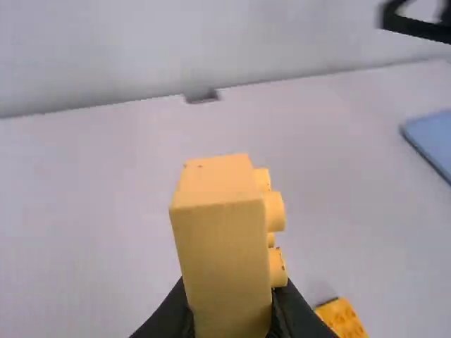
Input: Euclidean distance, fingertips → the block at (221, 213) (inches)?
Output: approx. 2 inches
